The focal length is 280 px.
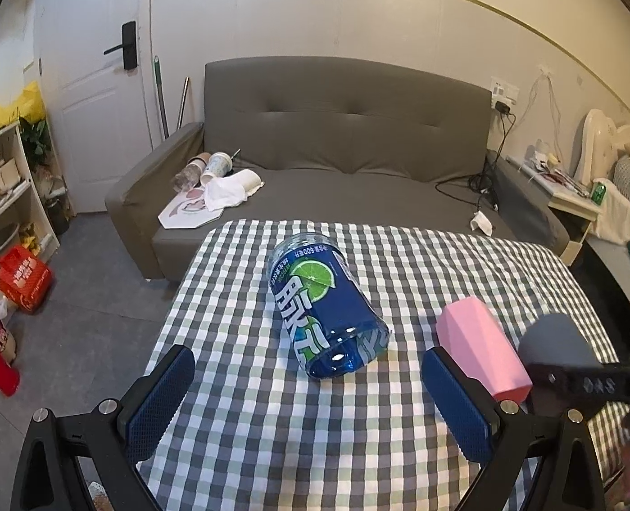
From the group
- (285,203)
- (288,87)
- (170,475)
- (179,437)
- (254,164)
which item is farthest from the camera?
(254,164)

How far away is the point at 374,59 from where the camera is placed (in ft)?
2.93

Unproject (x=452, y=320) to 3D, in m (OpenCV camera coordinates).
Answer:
(0.113, 0.052, 0.203)

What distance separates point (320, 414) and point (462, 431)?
13.8 cm

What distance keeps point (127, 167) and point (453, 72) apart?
65.15 inches

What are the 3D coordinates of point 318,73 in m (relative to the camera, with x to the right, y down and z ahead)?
(0.016, -0.673, 0.866)

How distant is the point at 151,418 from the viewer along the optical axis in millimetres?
62

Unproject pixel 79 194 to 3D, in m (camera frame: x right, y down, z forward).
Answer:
(-1.508, -0.417, 1.278)

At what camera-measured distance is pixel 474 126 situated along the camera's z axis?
35.93 inches

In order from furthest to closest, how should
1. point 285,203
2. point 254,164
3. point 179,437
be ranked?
point 254,164, point 285,203, point 179,437

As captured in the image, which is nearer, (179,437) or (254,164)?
(179,437)

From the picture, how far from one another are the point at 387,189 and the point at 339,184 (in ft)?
0.55

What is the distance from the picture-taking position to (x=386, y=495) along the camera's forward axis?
13.0 cm

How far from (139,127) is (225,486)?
1.47 m

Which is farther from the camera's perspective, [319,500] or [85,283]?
[85,283]

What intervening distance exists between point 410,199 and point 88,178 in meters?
1.74

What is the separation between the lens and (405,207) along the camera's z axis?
84.4 centimetres

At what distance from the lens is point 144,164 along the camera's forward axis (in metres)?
0.73

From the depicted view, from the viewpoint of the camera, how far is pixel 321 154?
39.68 inches

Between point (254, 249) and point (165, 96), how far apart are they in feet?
3.76

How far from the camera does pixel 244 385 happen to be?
7.68 inches

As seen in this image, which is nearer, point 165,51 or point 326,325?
point 326,325

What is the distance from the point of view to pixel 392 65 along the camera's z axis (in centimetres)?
84.6
